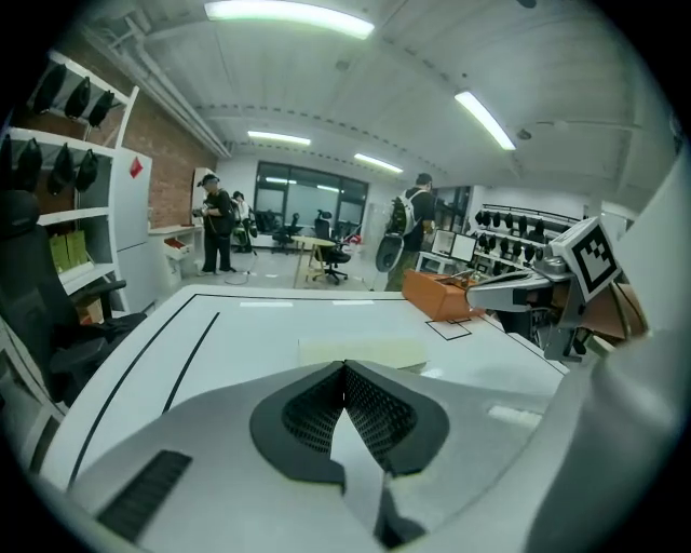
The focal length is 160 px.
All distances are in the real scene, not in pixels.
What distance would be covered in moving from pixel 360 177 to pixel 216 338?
215.93 inches

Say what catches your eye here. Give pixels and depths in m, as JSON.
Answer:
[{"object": "case", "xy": [362, 353], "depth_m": 0.183}]

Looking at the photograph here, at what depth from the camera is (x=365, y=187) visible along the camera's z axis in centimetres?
474.8

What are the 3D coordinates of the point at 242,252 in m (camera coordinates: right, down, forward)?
(-2.570, -0.674, 3.735)

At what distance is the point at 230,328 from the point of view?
0.213 m

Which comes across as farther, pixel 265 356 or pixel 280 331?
pixel 280 331

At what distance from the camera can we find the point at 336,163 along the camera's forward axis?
4.218 m

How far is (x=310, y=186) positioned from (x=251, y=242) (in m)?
2.332

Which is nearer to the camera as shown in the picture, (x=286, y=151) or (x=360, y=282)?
(x=360, y=282)

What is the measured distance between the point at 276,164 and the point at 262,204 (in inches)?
47.51

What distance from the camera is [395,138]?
2529 millimetres

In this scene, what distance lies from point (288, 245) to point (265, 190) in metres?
1.752

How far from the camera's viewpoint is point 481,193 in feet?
11.149

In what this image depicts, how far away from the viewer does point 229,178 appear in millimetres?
3463

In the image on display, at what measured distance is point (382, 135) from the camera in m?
2.519

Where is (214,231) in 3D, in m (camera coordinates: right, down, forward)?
(-1.895, -0.691, 1.979)

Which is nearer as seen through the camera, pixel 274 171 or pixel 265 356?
pixel 265 356

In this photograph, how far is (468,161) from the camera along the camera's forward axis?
8.082ft
